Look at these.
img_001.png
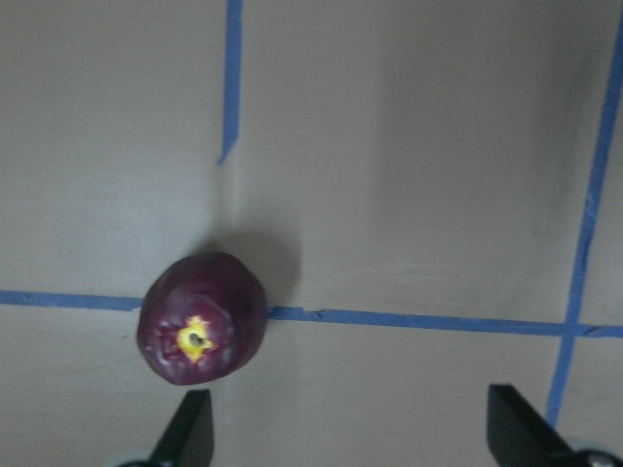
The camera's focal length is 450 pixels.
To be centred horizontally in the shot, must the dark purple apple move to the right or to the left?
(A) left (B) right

(B) right

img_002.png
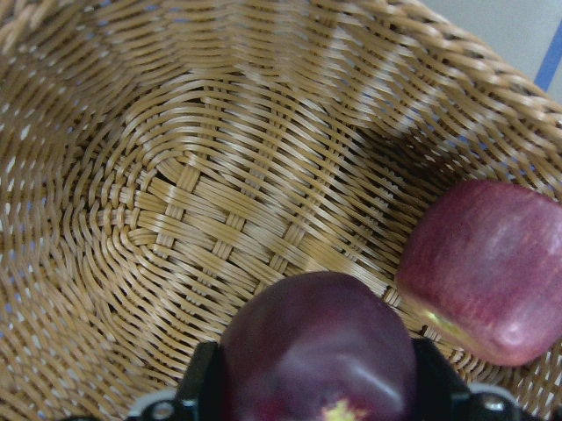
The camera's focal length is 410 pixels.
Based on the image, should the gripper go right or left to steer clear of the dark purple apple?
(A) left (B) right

(A) left

